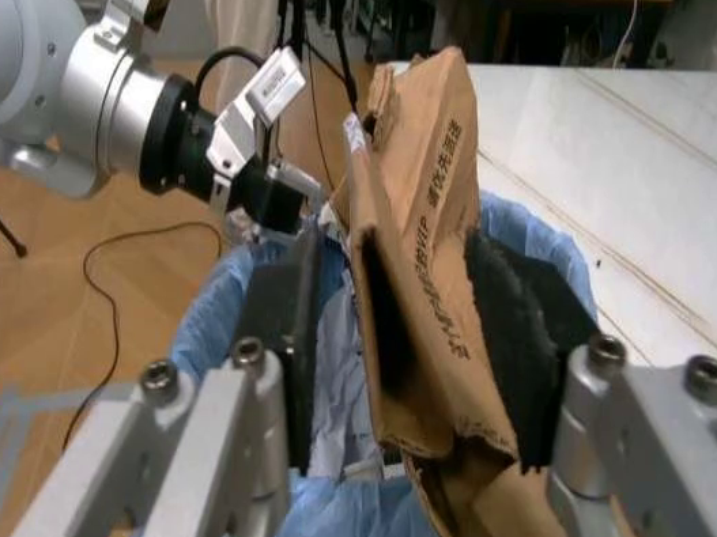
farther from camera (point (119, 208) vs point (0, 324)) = point (119, 208)
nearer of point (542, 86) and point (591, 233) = point (591, 233)
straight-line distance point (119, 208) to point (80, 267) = 0.28 metres
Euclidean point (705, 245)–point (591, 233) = 0.14 metres
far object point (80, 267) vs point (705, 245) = point (80, 267)
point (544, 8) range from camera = 1.57 metres
